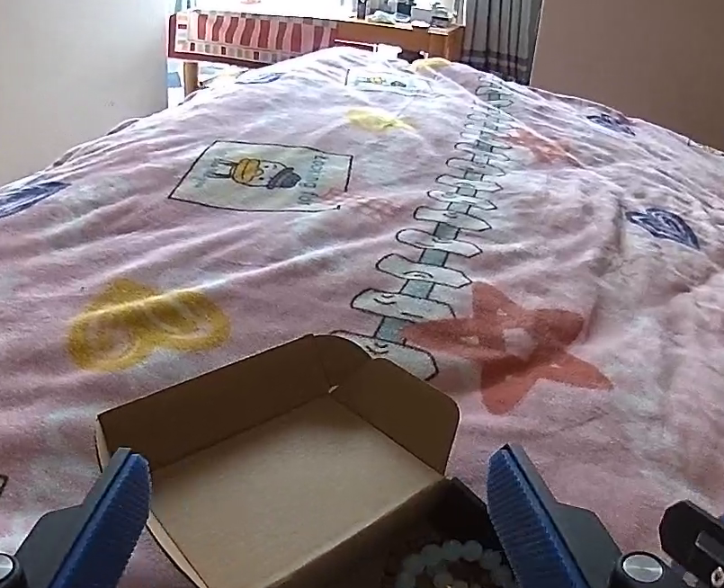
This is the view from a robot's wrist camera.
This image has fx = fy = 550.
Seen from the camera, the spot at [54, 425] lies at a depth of 11.8 in.
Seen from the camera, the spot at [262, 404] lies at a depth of 12.5 in.
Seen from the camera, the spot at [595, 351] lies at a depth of 17.5 in.
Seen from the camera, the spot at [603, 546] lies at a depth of 3.6 in.
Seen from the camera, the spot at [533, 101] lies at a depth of 44.8 in.
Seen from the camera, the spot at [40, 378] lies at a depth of 13.0 in.
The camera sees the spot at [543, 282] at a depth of 20.4 in.
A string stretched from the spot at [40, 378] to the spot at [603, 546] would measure 14.0 in.
